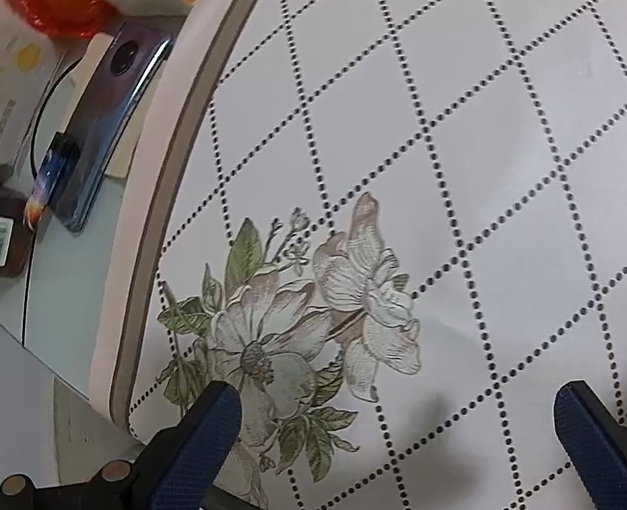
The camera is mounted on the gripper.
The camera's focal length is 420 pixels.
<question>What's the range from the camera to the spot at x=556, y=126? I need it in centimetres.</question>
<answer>17.2 centimetres</answer>
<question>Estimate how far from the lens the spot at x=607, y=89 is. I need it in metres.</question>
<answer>0.162 metres</answer>
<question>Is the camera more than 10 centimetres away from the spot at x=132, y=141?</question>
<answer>Yes</answer>
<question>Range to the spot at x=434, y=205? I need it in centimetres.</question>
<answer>19.2 centimetres</answer>
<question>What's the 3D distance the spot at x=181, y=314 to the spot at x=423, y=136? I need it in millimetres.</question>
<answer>171 millimetres</answer>
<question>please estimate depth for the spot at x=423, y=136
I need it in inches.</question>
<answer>7.7 inches</answer>
